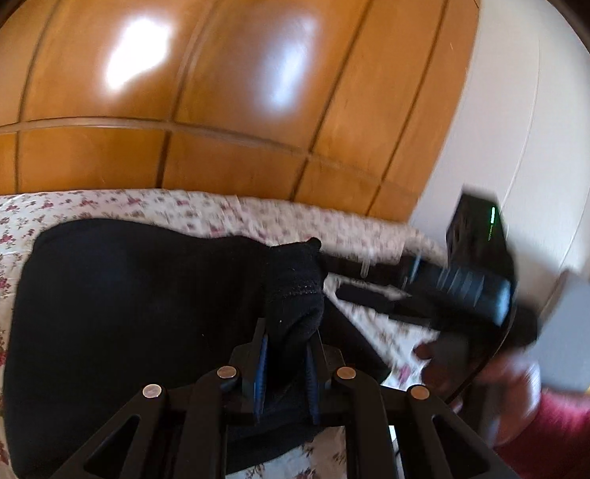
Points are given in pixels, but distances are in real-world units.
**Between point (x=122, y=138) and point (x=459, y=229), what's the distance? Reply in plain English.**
Straight line: 58.9 centimetres.

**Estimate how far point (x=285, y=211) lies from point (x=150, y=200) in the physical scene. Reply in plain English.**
About 33.3 centimetres, straight-line.

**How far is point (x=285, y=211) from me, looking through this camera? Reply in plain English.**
62.6 centimetres, roughly.

